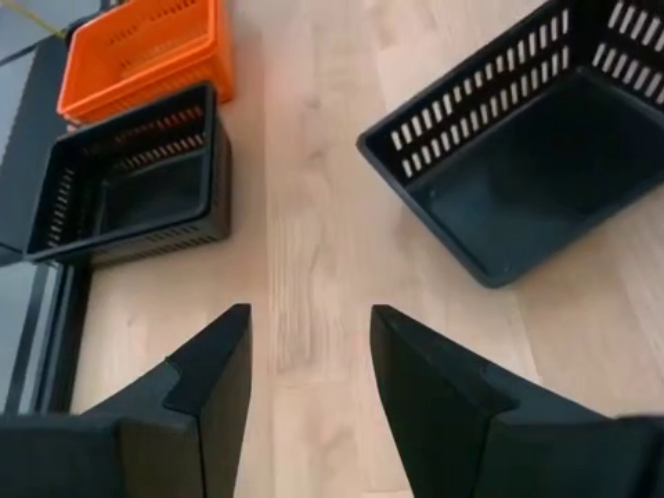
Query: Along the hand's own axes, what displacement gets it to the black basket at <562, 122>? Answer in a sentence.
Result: To bring the fingertips to the black basket at <562, 122>, the gripper must move 0.163 m right, 0.039 m up and 0.178 m forward.
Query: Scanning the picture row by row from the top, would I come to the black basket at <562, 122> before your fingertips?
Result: Yes.
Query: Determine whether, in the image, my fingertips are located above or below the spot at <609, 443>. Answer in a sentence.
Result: In the image, the fingertips are above the spot at <609, 443>.
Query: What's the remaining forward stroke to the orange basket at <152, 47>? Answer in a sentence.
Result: Counting only the direction the gripper points, the orange basket at <152, 47> is ahead of the jaw tips by 0.403 m.
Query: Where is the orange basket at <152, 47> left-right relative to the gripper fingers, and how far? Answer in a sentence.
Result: The lateral move that lines the hand up with the orange basket at <152, 47> is 0.131 m left.
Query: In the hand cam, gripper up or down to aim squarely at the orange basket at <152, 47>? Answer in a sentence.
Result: Pointing the TCP at the orange basket at <152, 47> means moving it in the image up.
